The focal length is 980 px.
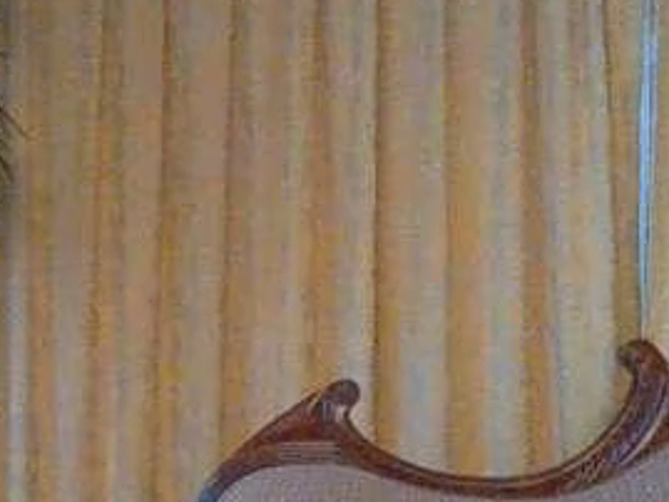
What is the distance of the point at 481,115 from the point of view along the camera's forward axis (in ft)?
8.030

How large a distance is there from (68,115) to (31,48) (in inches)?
7.93

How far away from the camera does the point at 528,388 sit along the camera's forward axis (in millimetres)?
2400

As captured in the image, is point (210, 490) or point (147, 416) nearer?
point (210, 490)

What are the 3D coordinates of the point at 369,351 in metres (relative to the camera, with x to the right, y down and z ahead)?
(0.083, 0.250, 2.406)

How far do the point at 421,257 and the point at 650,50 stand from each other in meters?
0.727

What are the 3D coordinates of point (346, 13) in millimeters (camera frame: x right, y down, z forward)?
(25, -580, 2480)

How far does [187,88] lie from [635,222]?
1135 mm

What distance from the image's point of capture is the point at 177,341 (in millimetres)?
2431

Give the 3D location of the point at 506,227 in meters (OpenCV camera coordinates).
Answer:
(0.410, -0.052, 2.425)

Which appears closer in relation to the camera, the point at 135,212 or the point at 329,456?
the point at 329,456

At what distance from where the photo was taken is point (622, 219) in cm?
240.3

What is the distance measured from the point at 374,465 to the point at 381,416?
53.4 cm

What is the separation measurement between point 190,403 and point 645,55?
1384 millimetres

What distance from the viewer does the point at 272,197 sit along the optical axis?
244.6 cm

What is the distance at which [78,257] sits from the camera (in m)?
2.453

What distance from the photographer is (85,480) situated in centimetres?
241.9

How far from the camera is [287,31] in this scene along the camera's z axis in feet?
8.146

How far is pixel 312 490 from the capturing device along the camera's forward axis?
5.956 feet

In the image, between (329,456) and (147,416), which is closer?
(329,456)

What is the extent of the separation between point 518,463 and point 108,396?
1029mm
